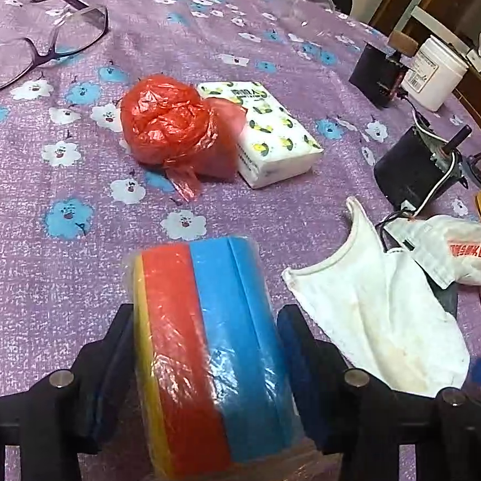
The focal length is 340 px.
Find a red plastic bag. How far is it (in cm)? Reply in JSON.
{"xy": [183, 132], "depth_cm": 15.7}
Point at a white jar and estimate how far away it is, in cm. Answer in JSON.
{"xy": [437, 70], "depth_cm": 39.4}
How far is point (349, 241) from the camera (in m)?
0.178
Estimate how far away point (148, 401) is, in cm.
9.7
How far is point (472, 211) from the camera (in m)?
0.297
